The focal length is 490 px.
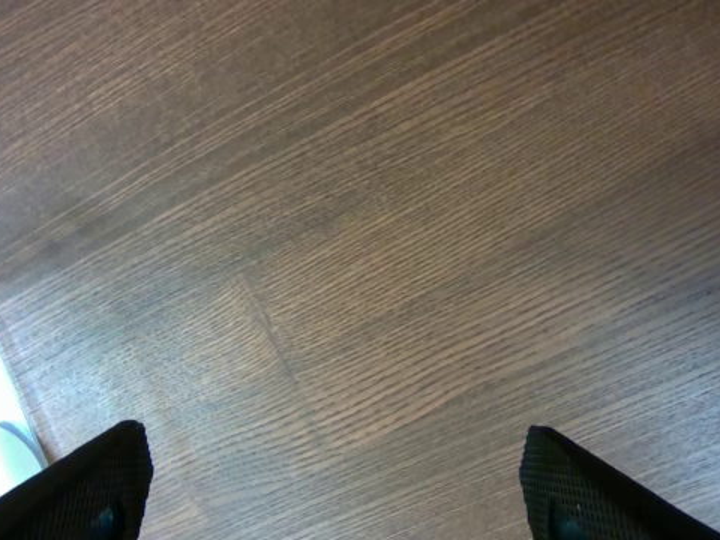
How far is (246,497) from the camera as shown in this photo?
0.788 ft

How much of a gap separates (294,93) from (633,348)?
0.195 metres

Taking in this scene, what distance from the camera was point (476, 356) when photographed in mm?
229

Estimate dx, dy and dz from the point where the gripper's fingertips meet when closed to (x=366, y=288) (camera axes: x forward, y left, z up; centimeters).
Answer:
(13.7, -0.8, 2.6)

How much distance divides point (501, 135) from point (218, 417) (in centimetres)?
19.1

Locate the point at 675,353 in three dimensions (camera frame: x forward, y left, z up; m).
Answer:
(0.223, -0.141, -0.037)

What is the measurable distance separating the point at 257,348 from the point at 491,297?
11.4 cm

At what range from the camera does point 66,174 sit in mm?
239

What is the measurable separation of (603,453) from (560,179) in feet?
0.417

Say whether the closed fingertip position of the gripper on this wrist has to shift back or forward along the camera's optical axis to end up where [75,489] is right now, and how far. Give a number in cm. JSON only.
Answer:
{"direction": "back", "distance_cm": 2.8}

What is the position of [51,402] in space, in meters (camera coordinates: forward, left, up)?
(0.245, 0.161, -0.070)

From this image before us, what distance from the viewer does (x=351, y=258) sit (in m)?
0.231

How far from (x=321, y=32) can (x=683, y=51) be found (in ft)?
0.524

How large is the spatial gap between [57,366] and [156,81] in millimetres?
155

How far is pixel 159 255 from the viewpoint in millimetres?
237

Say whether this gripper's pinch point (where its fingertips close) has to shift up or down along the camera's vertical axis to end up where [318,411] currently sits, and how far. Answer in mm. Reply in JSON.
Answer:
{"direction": "down", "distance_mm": 34}

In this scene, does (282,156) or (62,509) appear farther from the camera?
(282,156)

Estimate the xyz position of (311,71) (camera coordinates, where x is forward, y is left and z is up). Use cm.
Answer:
(22.8, 2.3, 9.4)

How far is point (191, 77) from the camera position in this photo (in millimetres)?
232

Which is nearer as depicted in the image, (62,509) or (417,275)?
(62,509)

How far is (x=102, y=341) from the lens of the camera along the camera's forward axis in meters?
0.241

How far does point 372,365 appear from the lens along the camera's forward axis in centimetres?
23.3

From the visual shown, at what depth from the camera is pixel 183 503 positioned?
24.3cm

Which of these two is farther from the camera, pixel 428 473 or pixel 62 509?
pixel 428 473

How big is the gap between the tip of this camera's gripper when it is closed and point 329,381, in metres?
0.142
